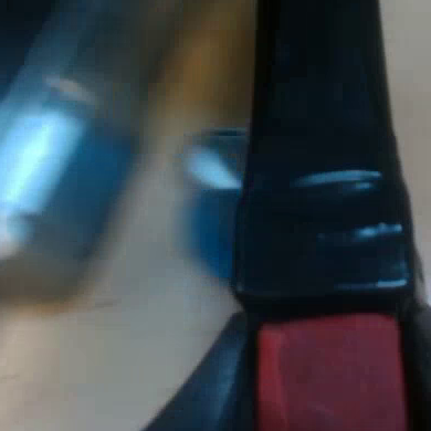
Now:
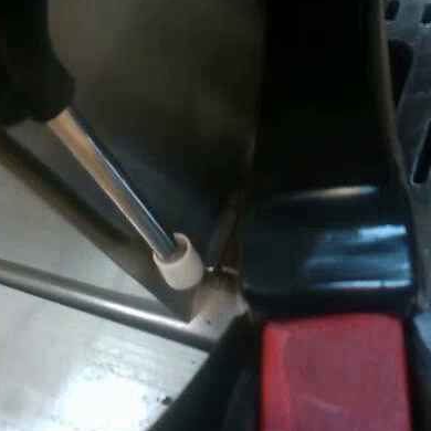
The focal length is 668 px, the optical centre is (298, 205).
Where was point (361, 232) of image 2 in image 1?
moved
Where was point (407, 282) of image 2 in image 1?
moved
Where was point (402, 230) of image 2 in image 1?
moved
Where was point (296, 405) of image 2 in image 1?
moved
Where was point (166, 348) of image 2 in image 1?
out of view
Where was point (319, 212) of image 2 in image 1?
moved
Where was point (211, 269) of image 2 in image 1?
out of view
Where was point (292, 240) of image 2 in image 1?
moved
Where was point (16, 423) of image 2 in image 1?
out of view
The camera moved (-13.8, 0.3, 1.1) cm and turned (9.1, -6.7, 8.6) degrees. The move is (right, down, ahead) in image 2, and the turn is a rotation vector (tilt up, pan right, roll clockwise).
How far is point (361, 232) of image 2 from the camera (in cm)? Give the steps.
Match in image 1: it moved, so can't triangulate
Depth ~ 9.4 cm
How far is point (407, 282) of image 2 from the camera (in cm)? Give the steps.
Match in image 1: it moved, so can't triangulate
Depth ~ 9.1 cm
